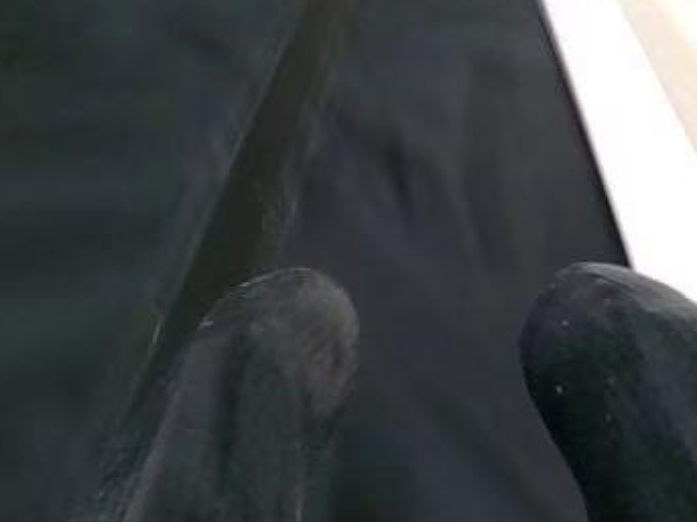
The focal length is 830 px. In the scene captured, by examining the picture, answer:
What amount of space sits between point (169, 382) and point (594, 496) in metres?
0.040

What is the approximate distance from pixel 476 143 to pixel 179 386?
7.03 inches

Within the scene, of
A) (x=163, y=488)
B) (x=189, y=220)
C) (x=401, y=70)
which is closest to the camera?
(x=163, y=488)

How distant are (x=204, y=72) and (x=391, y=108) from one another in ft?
0.174

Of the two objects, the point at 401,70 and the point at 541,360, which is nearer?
the point at 541,360

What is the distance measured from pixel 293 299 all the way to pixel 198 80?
5.70 inches

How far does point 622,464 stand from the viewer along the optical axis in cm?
7.0

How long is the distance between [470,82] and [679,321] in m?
0.202

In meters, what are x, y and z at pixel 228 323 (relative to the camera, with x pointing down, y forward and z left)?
(0.006, 0.079, 0.011)

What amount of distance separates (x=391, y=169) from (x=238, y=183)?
4.2 centimetres

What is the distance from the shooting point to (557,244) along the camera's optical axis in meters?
0.206

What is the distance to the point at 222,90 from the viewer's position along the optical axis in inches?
8.63

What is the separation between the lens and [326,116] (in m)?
0.223

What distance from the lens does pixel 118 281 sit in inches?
6.26

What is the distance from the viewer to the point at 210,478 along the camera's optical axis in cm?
6.1

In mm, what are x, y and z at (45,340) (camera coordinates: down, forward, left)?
(14, 144, 52)

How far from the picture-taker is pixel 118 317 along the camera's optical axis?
0.152 metres

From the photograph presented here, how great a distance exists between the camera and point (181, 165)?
191 millimetres

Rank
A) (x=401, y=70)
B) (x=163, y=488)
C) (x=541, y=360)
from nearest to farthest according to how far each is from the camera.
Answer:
(x=163, y=488) < (x=541, y=360) < (x=401, y=70)

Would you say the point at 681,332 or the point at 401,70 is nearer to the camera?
the point at 681,332

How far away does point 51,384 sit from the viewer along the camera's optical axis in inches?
5.42

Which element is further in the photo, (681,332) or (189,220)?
(189,220)

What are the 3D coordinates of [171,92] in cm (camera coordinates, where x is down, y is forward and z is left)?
(-4.3, 21.2, 4.5)
